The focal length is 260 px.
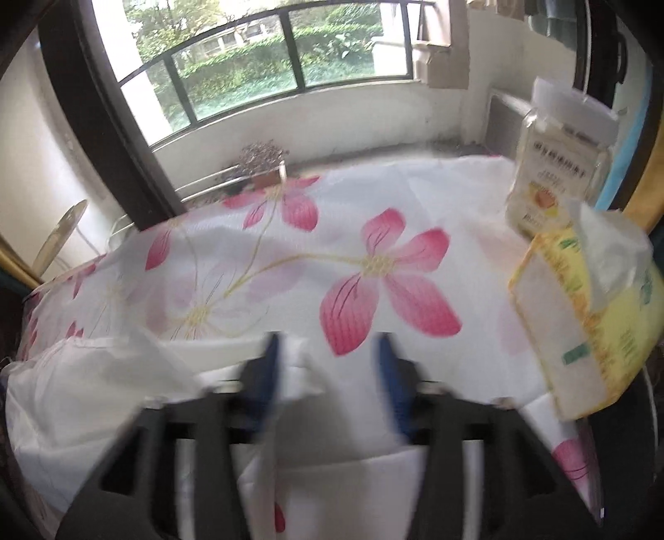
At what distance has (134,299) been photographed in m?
0.195

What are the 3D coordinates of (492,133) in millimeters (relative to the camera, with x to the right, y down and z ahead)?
(1177, -1019, 1340)

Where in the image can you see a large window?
(257, 66)

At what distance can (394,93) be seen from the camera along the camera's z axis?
1259 mm

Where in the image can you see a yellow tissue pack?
(589, 315)

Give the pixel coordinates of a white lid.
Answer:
(575, 111)

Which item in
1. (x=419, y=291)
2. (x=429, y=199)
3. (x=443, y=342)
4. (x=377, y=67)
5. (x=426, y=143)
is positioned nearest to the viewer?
(x=443, y=342)

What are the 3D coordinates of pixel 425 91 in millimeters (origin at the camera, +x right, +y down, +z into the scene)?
(624, -1189, 1244)

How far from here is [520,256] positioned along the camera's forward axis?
0.451 ft

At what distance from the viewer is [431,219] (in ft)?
0.569

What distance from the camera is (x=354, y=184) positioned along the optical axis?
21.4 centimetres

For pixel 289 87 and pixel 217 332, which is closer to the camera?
pixel 217 332

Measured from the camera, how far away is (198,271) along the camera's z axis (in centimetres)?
19.3

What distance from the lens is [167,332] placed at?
16.4cm

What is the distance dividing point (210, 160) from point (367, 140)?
1.057 meters

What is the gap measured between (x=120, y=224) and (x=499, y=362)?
89.17 inches

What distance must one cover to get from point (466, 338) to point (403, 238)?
0.079 meters

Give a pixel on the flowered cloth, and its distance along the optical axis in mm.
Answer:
(373, 266), 161 mm

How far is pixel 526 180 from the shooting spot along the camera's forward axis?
0.117 m

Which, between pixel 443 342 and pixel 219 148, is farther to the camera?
pixel 219 148

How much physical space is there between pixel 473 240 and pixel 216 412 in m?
0.175
